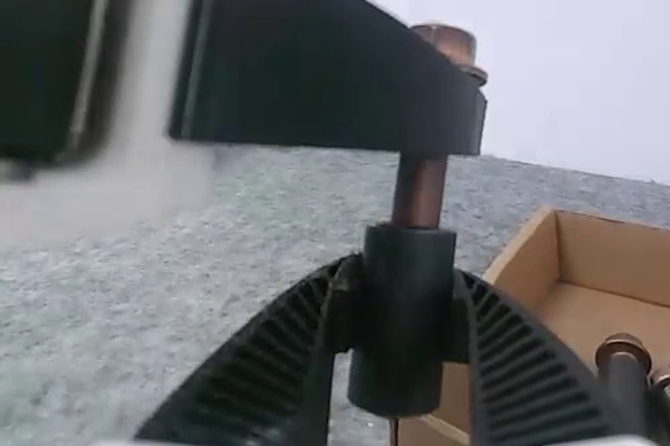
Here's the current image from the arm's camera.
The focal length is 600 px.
Q1. wondering how long the black sleeve near (x=399, y=344) is
Roughly is fine.
A1. 3 cm

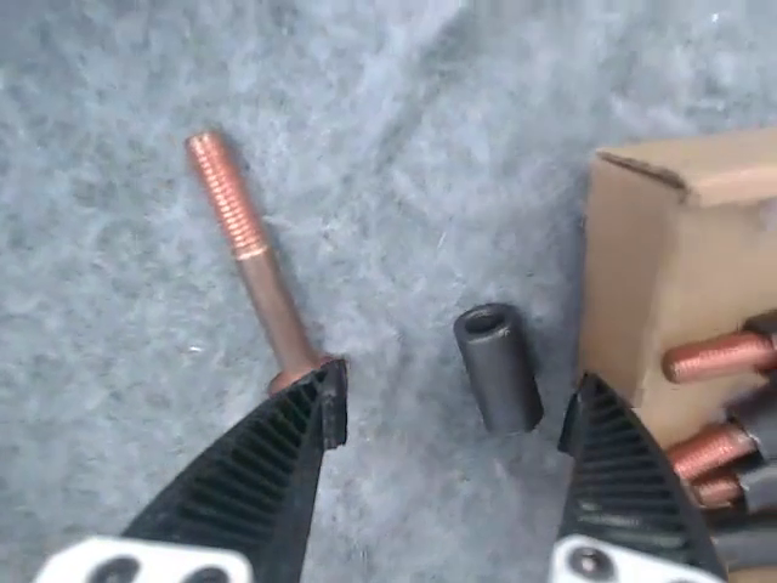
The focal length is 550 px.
Q2. wondering how long the loose sleeve near (x=499, y=372) is
Roughly is fine.
A2. 4 cm

